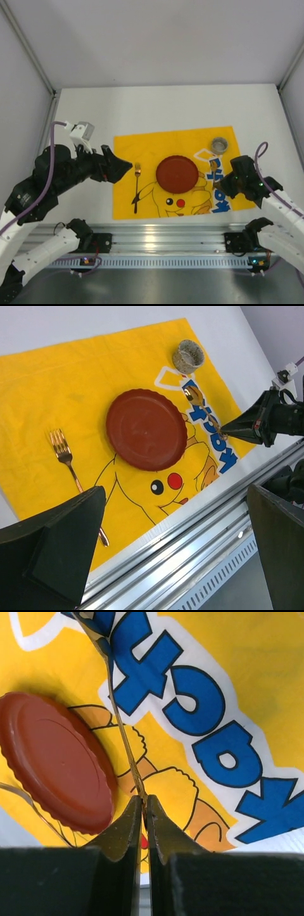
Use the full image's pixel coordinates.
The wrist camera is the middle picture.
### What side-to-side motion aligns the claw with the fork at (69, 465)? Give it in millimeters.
Probably 181 millimeters left.

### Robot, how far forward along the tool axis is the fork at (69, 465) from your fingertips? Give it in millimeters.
179 millimeters or so.

